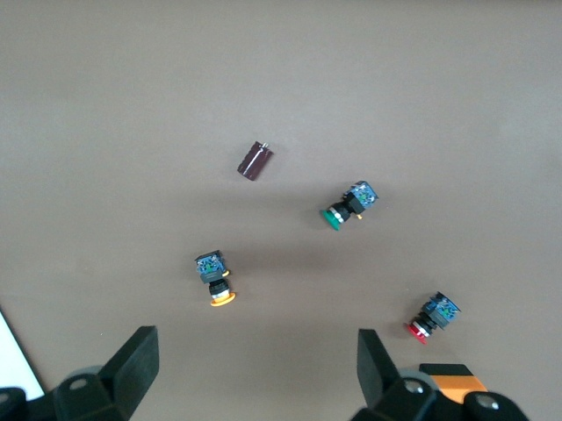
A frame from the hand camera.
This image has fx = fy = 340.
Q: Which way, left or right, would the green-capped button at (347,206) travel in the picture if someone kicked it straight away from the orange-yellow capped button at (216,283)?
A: Right
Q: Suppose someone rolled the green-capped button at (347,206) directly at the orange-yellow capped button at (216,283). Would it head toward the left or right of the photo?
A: Left
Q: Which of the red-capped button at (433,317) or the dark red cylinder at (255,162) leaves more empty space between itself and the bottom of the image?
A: The dark red cylinder
